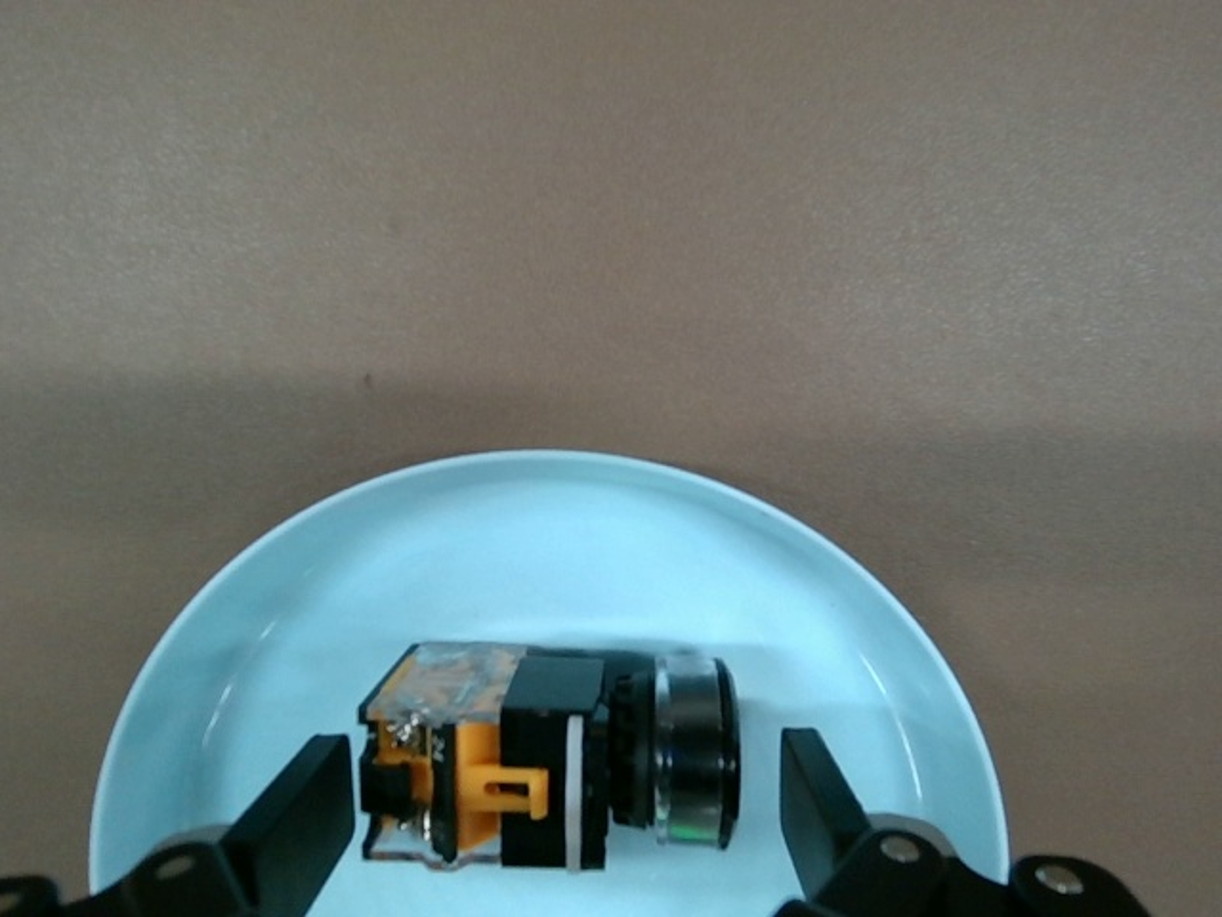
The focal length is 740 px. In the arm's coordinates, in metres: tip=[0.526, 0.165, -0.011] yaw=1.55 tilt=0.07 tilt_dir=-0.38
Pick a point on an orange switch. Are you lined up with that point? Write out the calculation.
Orange switch: pixel (545, 761)
Where the gripper would land: (570, 746)
Offset right in the image ≈ 0.000 m
Offset up in the image ≈ 0.018 m (measured in the arm's xy plane; from this camera angle, the point appears below the landing spot)
Image right, in the arm's axes = (cos(yaw), sin(yaw)) = (cos(1.55), sin(1.55)) = (0.021, 1.000)
Image up, in the arm's axes = (-sin(yaw), cos(yaw)) = (-1.000, 0.021)
Move = offset right * image right + offset up * image up = 0.000 * (0.021, 1.000) + 0.018 * (-1.000, 0.021) = (-0.018, 0.000) m
Goal = tip + move = (0.526, 0.165) + (-0.018, 0.000) = (0.508, 0.165) m
Distance to move = sqrt((-0.018)^2 + 0.000^2) = 0.018 m
Lined up (within 0.02 m)? 0.018 < 0.02, so yes
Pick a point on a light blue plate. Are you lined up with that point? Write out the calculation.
Light blue plate: pixel (573, 537)
Where the gripper would land: (570, 746)
Offset right in the image ≈ 0.002 m
Offset up in the image ≈ 0.048 m
Image right, in the arm's axes = (cos(yaw), sin(yaw)) = (cos(1.55), sin(1.55)) = (0.021, 1.000)
Image up, in the arm's axes = (-sin(yaw), cos(yaw)) = (-1.000, 0.021)
Move = offset right * image right + offset up * image up = 0.002 * (0.021, 1.000) + 0.048 * (-1.000, 0.021) = (-0.048, 0.003) m
Goal = tip + move = (0.526, 0.165) + (-0.048, 0.003) = (0.478, 0.168) m
Distance to move = sqrt((-0.048)^2 + 0.003^2) = 0.048 m
Lined up (within 0.02 m)? 0.048 >= 0.02, so no
